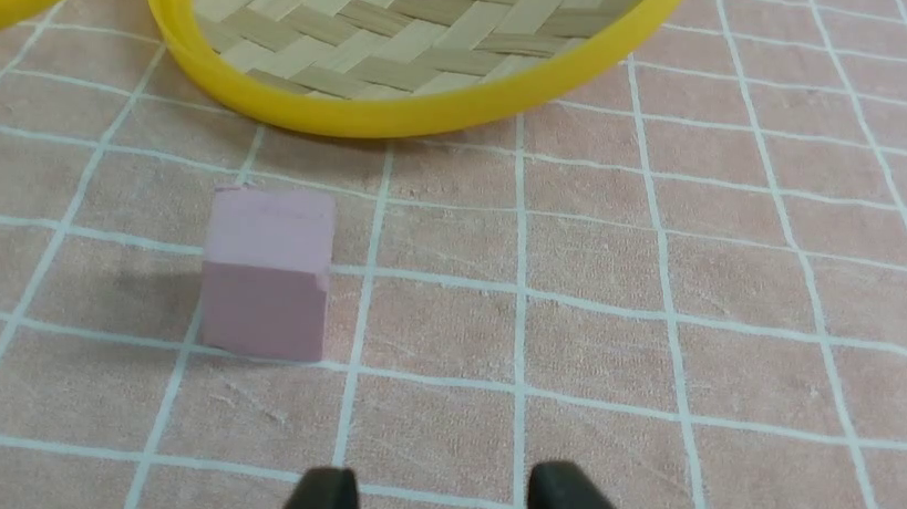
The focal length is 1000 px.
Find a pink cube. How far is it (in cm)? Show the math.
Position in the image: (269, 227)
Edges: (258, 355), (274, 191)
Span in the image = √((274 - 258)² + (355 - 191)²) = 165 px
True span ≈ 4.7 cm
Distance = focal length · true span / span in the image = 1000 · 4.7 / 165 = 28.5 cm
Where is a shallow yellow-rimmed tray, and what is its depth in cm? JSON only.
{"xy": [392, 0], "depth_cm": 42.0}
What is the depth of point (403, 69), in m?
0.388
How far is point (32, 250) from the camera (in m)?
0.309
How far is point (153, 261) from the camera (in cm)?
31.2
